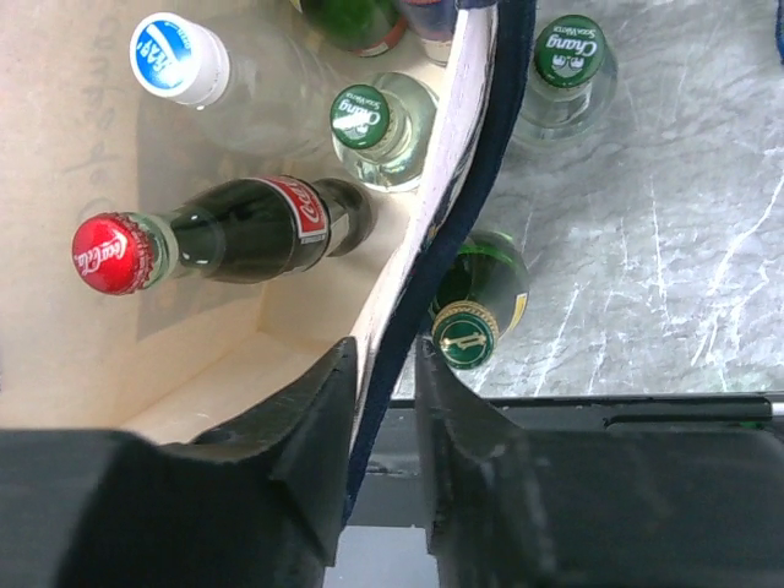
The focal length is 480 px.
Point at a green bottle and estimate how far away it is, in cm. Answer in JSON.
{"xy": [494, 263], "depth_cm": 27.6}
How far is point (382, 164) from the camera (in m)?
0.24
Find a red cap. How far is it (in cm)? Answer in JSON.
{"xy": [110, 248], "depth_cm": 15.7}
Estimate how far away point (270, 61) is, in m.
0.21
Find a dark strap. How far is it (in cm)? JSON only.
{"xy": [425, 278], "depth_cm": 14.2}
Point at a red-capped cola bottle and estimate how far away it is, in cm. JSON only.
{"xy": [254, 229], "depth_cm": 22.9}
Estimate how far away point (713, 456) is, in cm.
3.2
